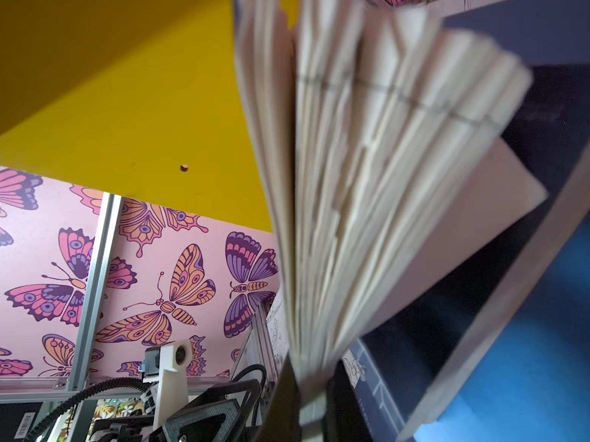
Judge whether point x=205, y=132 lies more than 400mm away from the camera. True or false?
False.
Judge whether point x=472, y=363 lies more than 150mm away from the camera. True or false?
False.
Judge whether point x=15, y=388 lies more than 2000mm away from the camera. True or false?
False.
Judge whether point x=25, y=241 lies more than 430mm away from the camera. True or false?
True.
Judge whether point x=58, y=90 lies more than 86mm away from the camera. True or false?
True.
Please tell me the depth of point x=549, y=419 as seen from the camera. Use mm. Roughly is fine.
82
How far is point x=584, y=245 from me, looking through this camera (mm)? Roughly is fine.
82
